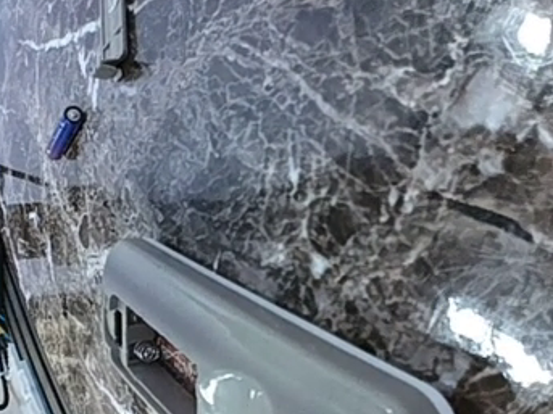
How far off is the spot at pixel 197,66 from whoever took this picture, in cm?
Roughly 16.0 cm.
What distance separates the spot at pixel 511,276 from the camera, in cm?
Estimated at 8.1 cm.
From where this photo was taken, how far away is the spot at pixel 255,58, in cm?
The camera is 13.6 cm from the spot at pixel 255,58.
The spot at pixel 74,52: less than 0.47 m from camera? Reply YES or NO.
YES
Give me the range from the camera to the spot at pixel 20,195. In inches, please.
Around 15.4 in.
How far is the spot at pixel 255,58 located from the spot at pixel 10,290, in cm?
~40.7 cm
